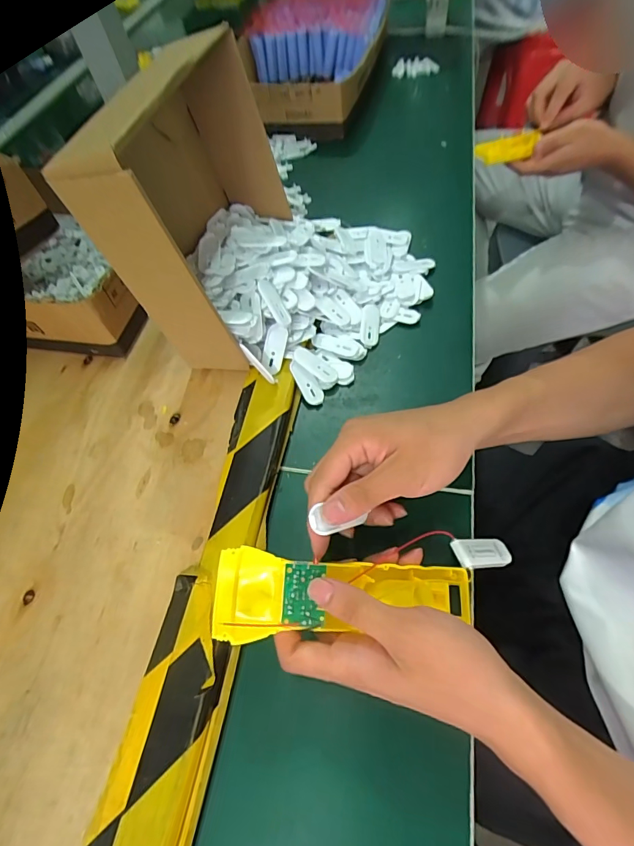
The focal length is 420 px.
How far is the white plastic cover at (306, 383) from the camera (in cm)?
40.0
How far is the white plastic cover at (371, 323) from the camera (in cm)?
43.2
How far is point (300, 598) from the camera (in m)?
0.25
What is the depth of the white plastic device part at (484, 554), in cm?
31.2
